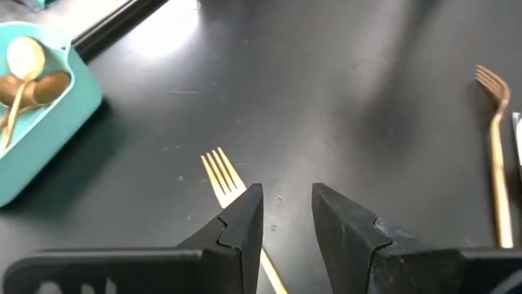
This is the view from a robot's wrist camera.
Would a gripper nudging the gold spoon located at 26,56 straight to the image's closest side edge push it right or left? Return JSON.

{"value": "left"}

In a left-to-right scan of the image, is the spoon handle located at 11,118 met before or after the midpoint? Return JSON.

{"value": "before"}

